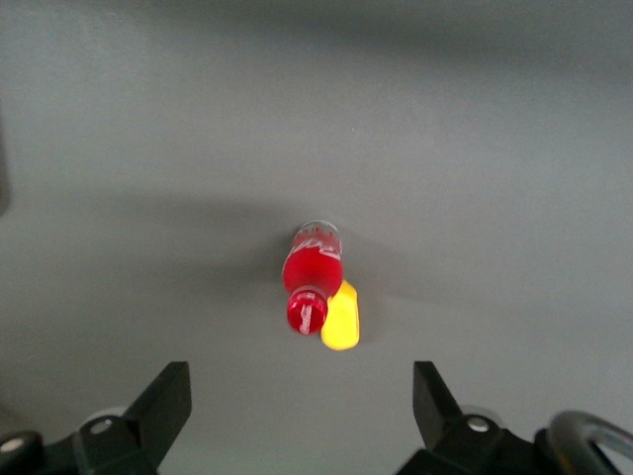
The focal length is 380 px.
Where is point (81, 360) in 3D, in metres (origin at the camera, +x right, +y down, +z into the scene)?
(-0.299, 0.153, 0.472)

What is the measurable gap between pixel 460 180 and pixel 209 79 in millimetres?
282

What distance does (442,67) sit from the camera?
0.378 m

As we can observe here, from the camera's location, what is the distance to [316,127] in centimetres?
39.5

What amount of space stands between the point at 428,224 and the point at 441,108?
0.122m

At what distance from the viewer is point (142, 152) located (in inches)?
15.92

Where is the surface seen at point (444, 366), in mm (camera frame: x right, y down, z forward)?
(151, 157, 464)

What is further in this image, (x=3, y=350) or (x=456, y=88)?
(x=3, y=350)

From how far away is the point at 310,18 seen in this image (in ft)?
1.210

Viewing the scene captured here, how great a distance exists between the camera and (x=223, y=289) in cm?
44.3

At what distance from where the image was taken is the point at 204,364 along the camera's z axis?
470 mm

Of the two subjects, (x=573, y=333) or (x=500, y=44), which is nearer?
(x=500, y=44)

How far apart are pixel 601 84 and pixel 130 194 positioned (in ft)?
1.657

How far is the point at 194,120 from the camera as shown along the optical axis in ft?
1.296

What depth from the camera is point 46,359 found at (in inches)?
18.59

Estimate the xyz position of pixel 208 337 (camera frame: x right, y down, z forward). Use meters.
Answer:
(-0.137, 0.121, 0.460)

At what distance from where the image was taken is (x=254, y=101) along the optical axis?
389 millimetres

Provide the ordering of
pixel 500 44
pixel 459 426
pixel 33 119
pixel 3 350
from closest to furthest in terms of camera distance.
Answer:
1. pixel 459 426
2. pixel 500 44
3. pixel 33 119
4. pixel 3 350

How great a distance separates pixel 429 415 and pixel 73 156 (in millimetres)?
442

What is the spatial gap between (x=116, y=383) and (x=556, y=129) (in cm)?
59.1

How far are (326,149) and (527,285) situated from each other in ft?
0.908

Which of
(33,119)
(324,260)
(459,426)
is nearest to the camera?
(459,426)

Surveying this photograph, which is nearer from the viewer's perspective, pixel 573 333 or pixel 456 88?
pixel 456 88
